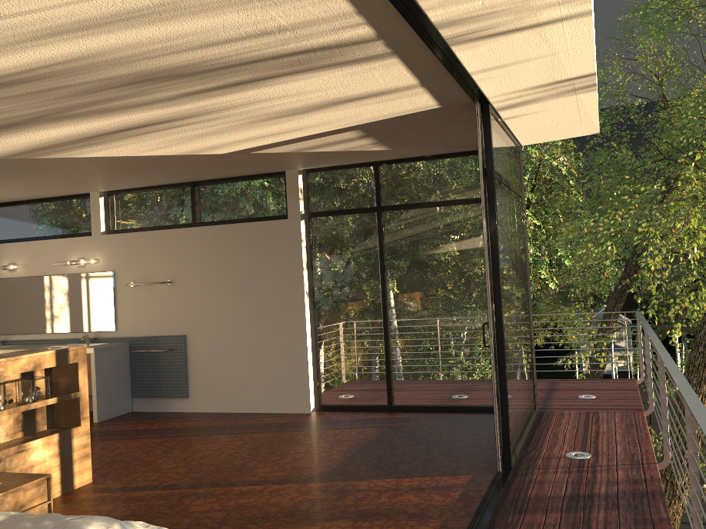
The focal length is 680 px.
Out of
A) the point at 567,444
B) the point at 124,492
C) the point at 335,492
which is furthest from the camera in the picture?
the point at 567,444

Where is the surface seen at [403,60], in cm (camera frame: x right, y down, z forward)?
(26, -106, 351)

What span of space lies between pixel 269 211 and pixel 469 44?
13.2 feet

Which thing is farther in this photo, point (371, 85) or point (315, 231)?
point (315, 231)

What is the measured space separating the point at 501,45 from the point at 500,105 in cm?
124

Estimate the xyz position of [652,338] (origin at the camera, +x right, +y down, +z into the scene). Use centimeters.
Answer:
(222, 55, 494)

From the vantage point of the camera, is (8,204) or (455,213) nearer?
(455,213)

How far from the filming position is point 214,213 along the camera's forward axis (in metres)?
7.39

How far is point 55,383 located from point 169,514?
57.8 inches

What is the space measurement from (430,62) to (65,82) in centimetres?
179

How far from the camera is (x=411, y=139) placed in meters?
5.29

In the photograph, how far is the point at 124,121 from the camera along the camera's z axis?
3.64 meters

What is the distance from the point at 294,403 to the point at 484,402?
75.9 inches

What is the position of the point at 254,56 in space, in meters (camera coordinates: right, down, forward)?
(-0.45, -0.94, 3.10)

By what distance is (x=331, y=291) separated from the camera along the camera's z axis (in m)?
6.94

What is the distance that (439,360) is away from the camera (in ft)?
21.5

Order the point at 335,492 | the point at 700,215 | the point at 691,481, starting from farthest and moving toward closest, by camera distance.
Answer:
the point at 700,215 > the point at 335,492 > the point at 691,481

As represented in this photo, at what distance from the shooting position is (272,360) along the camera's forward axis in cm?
706

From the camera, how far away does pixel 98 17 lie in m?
2.49

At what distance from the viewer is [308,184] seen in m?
7.03

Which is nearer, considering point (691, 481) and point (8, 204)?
point (691, 481)

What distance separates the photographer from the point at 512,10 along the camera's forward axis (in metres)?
3.15

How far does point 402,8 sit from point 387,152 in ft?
9.52
